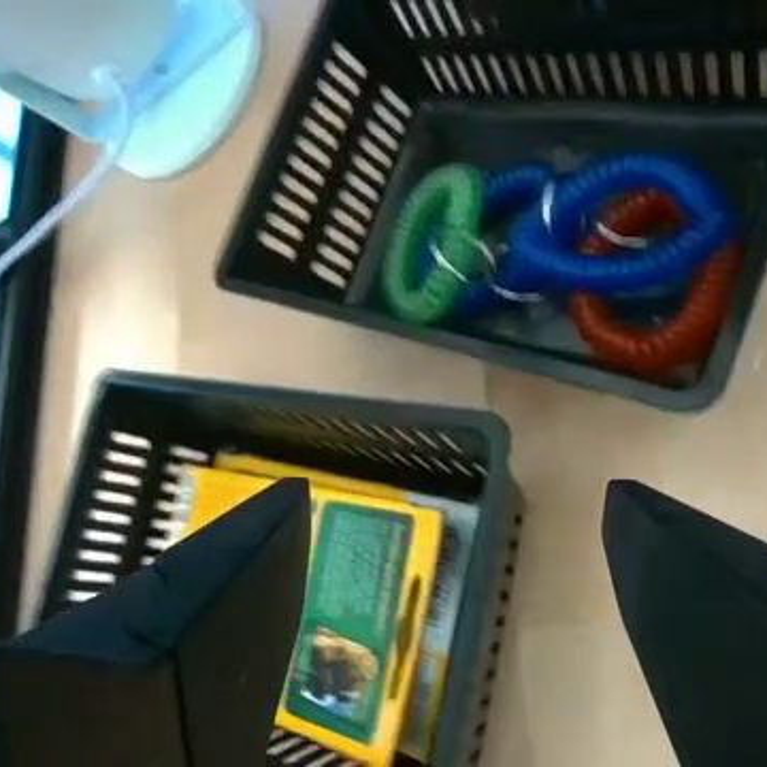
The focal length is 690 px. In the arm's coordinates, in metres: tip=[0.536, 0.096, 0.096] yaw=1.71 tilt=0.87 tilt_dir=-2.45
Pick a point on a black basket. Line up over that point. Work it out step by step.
Black basket: pixel (482, 84)
Spot straight below the gripper: (620, 567)
Gap right in the picture ≈ -0.022 m
Gap up in the picture ≈ 0.165 m
Picture right, in the arm's axes = (cos(yaw), sin(yaw)) = (cos(1.71), sin(1.71)) = (-0.139, 0.990)
Picture up, in the arm's axes = (-sin(yaw), cos(yaw)) = (-0.990, -0.139)
Move = gap right × picture right + gap up × picture up = -0.022 × (-0.139, 0.990) + 0.165 × (-0.990, -0.139) = (-0.160, -0.045) m
New position = tip + move = (0.536, 0.096) + (-0.160, -0.045) = (0.376, 0.051) m
Distance to move = √((-0.160)² + (-0.045)²) = 0.166 m
Lined up to begin with (within 0.02 m)? 0.166 ≥ 0.02, so no
